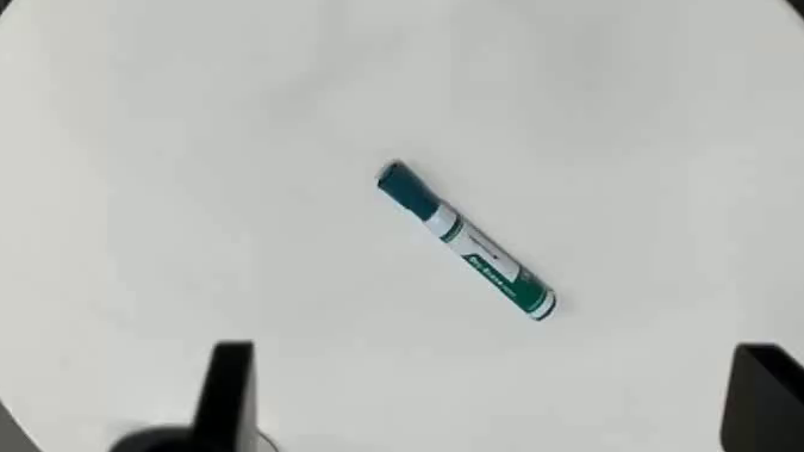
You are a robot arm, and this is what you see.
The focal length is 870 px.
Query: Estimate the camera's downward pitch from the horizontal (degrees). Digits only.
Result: 58
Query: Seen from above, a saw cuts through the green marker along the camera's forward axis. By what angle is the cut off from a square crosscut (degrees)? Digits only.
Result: 43
